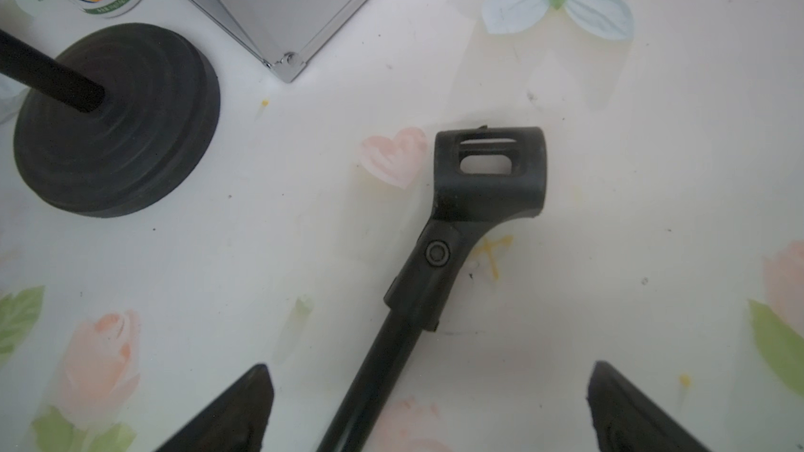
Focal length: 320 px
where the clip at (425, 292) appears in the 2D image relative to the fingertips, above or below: Above.
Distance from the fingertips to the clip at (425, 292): 37 millimeters.
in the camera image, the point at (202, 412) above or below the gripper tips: Below.
